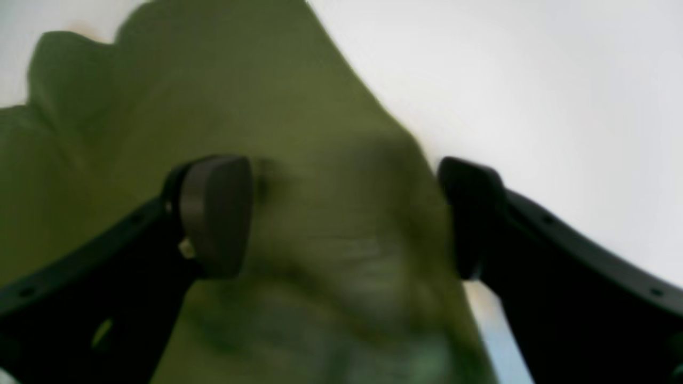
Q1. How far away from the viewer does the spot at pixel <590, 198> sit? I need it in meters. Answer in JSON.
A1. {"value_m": 0.11}

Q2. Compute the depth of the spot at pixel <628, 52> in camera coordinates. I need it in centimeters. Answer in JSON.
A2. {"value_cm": 11}

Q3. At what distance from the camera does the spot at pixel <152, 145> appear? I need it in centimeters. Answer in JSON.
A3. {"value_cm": 13}

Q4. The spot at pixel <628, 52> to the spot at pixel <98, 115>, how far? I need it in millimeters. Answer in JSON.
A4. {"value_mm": 229}

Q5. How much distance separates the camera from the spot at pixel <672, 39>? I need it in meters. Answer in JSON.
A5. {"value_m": 0.11}

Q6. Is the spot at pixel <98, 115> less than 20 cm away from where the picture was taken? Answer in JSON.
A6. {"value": true}

